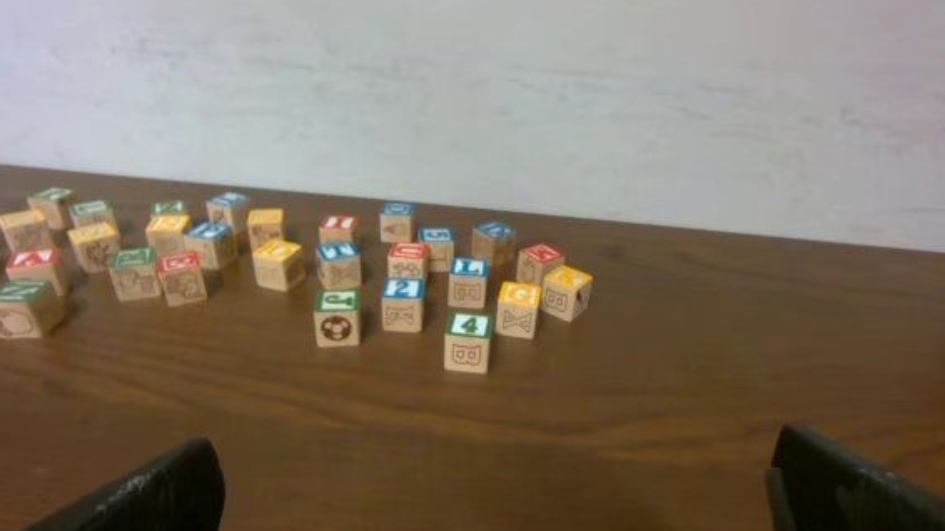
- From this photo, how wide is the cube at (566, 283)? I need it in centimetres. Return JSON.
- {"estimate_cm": 4.1}
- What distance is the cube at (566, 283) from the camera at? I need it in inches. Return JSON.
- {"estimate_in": 17.0}
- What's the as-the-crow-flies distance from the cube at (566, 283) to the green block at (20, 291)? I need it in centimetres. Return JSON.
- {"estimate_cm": 39.0}
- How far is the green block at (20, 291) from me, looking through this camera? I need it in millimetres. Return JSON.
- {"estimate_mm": 370}
